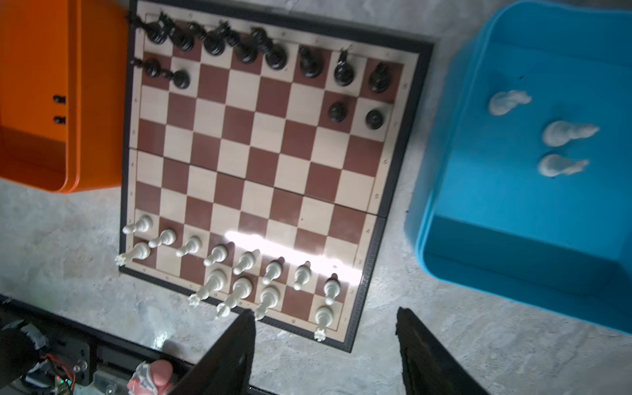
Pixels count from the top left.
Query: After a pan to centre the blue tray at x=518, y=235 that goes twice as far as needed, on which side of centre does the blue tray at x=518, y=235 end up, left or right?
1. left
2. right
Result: 1. left
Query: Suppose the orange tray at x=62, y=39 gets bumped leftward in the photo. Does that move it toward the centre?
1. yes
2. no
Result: 2. no
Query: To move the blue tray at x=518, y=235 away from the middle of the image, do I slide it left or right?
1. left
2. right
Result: 2. right
